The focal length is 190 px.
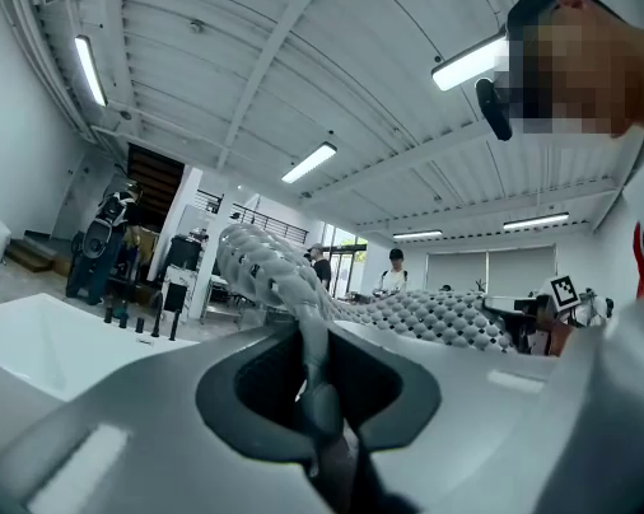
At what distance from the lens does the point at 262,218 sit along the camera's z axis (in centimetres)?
470.6

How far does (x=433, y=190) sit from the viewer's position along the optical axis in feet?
13.214

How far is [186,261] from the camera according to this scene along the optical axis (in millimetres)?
3002

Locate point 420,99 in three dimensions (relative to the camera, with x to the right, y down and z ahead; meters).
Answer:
(1.377, -2.070, 1.928)

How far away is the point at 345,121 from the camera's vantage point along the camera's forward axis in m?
2.582

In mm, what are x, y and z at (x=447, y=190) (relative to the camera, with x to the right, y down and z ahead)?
(2984, -1494, 3928)

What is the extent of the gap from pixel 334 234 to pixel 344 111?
10.496 ft

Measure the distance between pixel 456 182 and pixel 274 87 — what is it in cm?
405.6

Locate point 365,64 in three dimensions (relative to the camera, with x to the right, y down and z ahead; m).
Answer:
(0.557, -2.242, 1.577)

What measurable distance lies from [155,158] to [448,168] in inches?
251.90

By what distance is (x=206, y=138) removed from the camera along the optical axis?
2810 mm

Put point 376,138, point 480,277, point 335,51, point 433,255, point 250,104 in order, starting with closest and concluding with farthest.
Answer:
point 335,51 < point 250,104 < point 376,138 < point 480,277 < point 433,255

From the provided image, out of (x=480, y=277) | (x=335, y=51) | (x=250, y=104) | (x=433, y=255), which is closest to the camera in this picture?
(x=335, y=51)

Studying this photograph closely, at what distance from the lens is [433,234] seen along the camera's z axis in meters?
4.913

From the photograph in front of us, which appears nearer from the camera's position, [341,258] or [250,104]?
[250,104]

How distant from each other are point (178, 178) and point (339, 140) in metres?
3.682

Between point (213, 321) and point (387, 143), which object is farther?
point (213, 321)

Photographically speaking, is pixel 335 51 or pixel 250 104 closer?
pixel 335 51

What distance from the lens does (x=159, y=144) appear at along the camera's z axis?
2762 mm

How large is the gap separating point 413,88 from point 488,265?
4.671 metres

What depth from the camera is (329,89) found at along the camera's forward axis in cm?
202.0

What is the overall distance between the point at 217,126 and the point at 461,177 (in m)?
5.104

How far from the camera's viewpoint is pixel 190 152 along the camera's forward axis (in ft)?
10.237
